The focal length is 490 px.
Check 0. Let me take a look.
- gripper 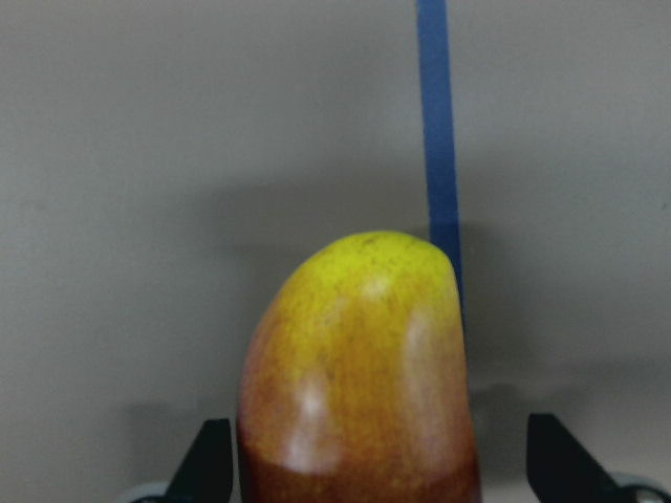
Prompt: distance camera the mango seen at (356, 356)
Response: About 4.2 inches.

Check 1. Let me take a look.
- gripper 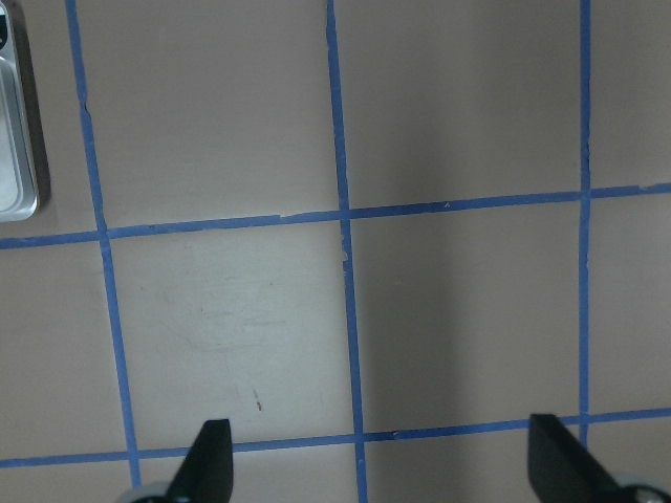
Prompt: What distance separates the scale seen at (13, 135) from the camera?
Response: About 17.1 inches.

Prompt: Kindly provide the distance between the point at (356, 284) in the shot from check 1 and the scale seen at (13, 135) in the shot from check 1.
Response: About 13.6 inches.

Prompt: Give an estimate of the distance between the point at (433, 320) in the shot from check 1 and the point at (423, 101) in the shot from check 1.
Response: About 8.6 inches.

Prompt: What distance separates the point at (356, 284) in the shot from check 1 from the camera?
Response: About 19.5 inches.

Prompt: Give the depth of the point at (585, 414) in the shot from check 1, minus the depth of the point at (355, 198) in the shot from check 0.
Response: 14.1 inches.

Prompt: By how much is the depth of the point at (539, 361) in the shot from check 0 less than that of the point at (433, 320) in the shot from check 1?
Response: 13.2 inches.

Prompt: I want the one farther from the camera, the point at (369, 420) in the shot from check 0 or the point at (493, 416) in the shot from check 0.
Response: The point at (493, 416) in the shot from check 0.

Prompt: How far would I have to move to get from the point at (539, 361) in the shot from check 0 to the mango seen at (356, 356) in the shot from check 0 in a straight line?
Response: About 3.5 inches.

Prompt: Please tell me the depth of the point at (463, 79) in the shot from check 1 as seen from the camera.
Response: About 18.4 inches.

